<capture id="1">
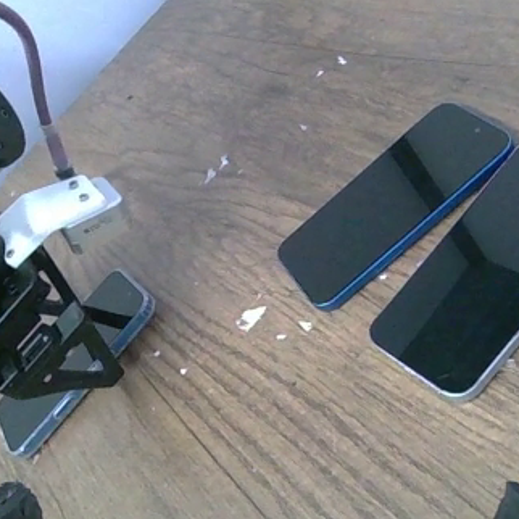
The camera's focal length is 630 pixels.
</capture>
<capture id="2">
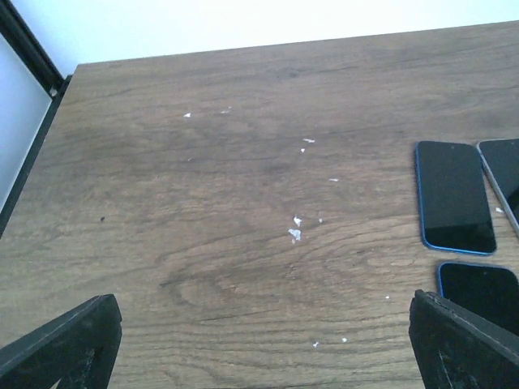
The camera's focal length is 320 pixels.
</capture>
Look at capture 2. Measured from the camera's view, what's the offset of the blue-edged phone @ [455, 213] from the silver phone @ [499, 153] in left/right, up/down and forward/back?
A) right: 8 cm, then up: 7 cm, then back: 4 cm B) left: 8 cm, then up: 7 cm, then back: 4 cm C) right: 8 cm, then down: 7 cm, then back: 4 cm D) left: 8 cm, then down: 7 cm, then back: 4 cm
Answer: D
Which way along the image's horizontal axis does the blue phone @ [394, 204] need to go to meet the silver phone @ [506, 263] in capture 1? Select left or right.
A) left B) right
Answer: B
